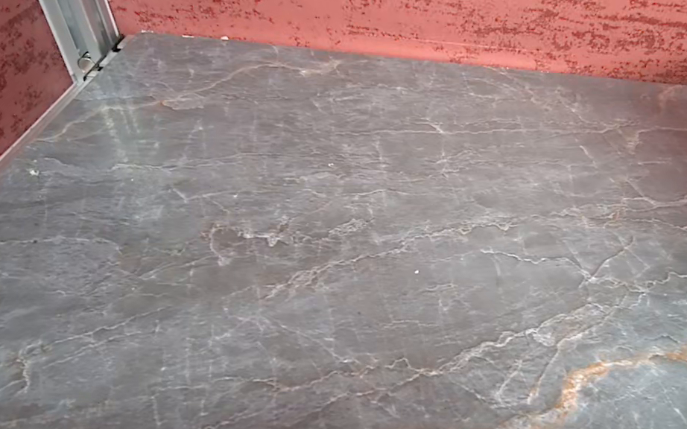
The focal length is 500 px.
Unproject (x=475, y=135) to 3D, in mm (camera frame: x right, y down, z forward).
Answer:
(92, -51, 336)

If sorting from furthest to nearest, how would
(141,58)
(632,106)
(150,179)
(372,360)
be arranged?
(141,58), (632,106), (150,179), (372,360)

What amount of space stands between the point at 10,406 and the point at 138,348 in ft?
0.149

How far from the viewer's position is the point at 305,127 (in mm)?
347

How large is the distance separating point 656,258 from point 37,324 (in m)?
0.300

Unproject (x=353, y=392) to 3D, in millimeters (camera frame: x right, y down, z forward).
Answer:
(6, 69, 210)

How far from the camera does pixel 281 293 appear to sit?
0.818 feet

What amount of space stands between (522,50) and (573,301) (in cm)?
26.2

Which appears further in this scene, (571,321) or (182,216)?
(182,216)

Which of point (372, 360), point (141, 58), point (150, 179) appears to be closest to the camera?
point (372, 360)

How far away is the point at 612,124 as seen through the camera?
0.339 m

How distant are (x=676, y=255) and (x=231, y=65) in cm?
33.3

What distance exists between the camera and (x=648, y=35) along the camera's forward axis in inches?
15.30

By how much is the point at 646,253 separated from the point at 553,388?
105mm

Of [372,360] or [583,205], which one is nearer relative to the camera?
[372,360]

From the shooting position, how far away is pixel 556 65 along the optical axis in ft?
1.386

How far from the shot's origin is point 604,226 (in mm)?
268

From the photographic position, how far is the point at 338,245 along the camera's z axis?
26.9 cm

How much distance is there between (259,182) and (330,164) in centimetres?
4.3

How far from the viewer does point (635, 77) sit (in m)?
0.413

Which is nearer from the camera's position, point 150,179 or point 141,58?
point 150,179

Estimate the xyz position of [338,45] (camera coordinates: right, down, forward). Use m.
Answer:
(0.000, -0.138, 0.450)

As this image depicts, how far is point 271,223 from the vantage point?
284 millimetres
